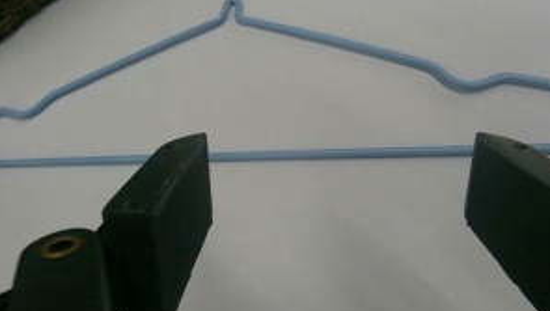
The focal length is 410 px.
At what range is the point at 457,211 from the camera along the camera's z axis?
0.17m

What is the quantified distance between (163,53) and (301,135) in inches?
4.63

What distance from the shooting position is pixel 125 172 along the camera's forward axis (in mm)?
236

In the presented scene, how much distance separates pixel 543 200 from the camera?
0.07 meters

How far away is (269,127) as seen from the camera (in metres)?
0.22

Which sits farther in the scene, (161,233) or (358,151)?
(358,151)

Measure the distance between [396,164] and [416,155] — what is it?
11 millimetres

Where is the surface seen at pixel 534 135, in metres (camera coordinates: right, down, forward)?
(0.120, -0.009, 0.179)

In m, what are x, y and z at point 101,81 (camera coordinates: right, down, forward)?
(-0.114, -0.050, 0.274)

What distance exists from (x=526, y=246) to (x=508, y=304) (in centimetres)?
9.7

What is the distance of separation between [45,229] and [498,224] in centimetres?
23.2

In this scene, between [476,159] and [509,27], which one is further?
[509,27]

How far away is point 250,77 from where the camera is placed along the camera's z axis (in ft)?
0.79

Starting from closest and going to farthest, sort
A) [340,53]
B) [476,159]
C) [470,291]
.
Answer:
[476,159] → [470,291] → [340,53]

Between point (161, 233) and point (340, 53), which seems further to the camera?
point (340, 53)

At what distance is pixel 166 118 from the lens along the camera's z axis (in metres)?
0.24

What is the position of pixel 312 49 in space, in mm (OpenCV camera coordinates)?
(22, -63, 236)

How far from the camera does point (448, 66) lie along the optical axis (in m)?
0.21

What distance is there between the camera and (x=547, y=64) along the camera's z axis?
19.1 centimetres

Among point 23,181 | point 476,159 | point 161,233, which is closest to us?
point 161,233

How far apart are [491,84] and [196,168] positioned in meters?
0.17

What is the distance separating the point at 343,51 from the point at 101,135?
0.506 ft

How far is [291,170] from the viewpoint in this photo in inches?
8.13
